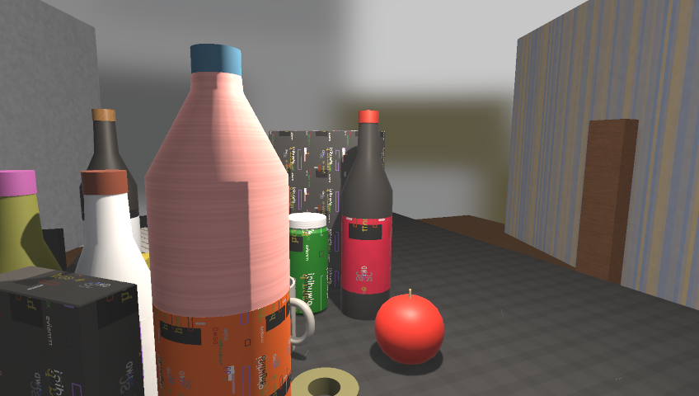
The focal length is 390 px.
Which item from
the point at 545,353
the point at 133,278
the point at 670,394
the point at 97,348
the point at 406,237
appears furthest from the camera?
the point at 406,237

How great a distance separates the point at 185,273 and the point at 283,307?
0.218ft

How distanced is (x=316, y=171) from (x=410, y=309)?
12.66 inches

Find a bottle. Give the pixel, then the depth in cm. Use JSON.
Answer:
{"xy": [366, 227], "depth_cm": 54.1}

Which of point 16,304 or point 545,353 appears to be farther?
point 545,353

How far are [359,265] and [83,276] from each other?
14.19 inches

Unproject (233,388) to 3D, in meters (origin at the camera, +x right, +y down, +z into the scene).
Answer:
(-0.069, 0.113, 0.229)

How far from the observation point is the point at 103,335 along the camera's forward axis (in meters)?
0.214

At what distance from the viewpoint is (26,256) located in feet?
0.930

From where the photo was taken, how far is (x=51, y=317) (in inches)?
8.19

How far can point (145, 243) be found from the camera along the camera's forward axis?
0.906 m

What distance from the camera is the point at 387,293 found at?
573mm

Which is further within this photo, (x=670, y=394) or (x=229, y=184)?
(x=670, y=394)

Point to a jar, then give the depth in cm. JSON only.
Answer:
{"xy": [309, 259], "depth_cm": 55.7}

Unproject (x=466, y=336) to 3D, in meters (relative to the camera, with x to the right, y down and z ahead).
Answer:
(0.157, 0.186, 0.517)

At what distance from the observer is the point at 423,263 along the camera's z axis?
83.3 cm

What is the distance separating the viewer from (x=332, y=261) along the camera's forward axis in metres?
0.684

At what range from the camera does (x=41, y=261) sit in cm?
29.1

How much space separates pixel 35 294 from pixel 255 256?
12.1 cm
